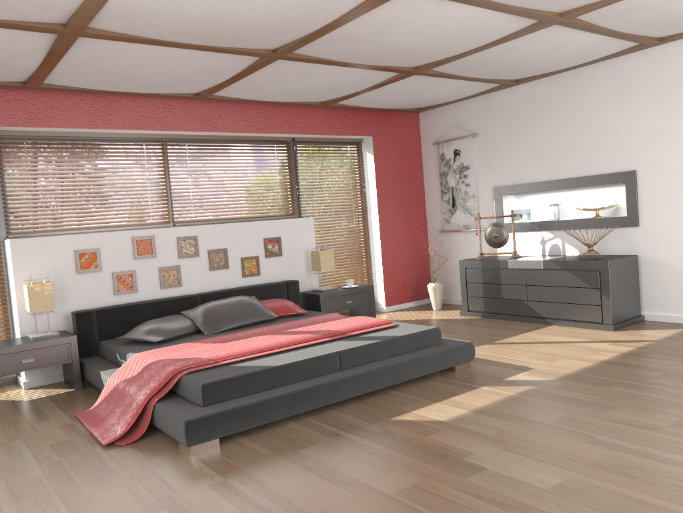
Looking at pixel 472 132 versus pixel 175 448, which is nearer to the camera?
pixel 175 448

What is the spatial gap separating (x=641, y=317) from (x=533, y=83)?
8.41 ft

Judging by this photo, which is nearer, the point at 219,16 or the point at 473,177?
the point at 219,16

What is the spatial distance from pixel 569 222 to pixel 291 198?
292 cm

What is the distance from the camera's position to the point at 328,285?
624 centimetres

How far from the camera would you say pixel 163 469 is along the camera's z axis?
113 inches

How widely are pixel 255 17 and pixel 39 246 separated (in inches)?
108

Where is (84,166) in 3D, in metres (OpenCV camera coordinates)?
(-2.31, -0.81, 5.32)

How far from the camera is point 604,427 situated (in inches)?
115

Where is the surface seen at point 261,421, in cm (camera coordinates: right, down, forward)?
(-44, 90, 323)

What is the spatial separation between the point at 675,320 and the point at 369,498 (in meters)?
3.99

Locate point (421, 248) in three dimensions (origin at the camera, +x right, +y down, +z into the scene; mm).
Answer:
(1008, -105, 7479)

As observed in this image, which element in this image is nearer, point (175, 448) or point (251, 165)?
point (175, 448)

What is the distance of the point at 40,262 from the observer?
4800mm

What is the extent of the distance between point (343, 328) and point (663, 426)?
2.10 m

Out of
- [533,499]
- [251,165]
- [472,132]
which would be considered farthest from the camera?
[472,132]

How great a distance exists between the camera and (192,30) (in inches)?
139

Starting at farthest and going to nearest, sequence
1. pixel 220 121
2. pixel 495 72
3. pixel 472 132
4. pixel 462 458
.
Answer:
pixel 472 132
pixel 220 121
pixel 495 72
pixel 462 458

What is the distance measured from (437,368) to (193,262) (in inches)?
105

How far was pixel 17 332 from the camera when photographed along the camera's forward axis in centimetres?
484

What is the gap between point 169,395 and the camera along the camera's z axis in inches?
137

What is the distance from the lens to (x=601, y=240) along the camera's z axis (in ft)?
18.7

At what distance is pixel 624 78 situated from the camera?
211 inches
